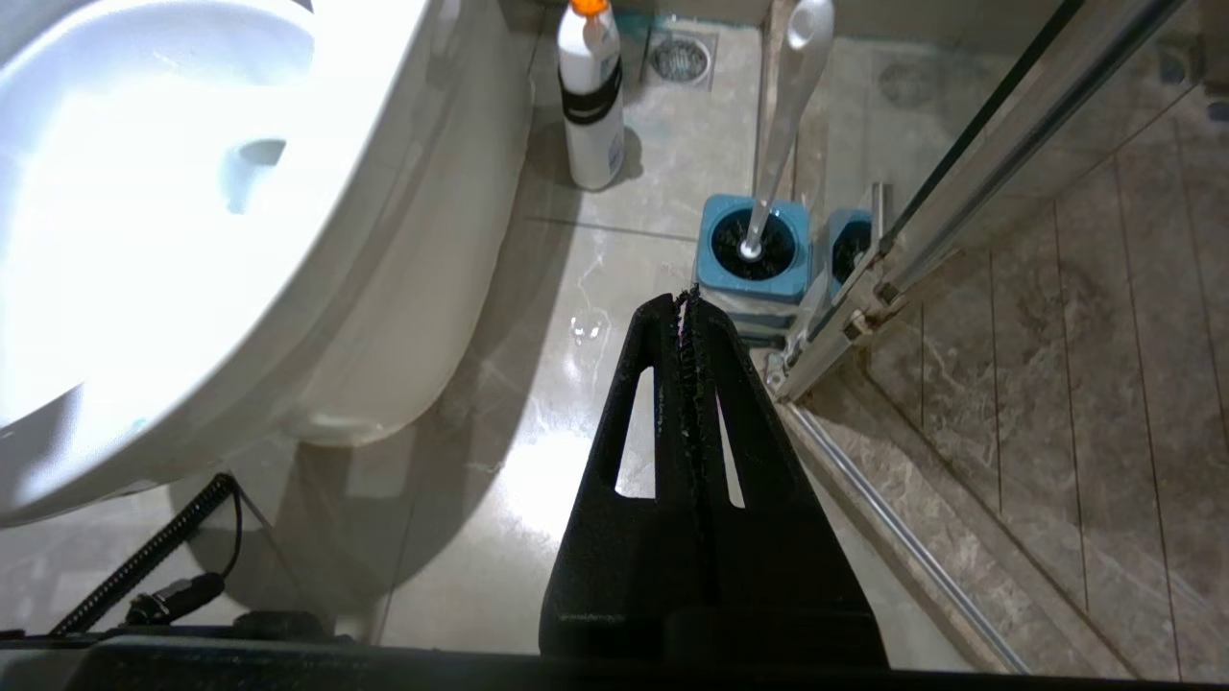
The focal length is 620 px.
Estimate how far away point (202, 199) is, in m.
0.54
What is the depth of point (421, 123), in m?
0.42
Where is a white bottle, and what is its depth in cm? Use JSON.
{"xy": [590, 65], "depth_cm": 61.1}
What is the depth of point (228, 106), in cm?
53.8
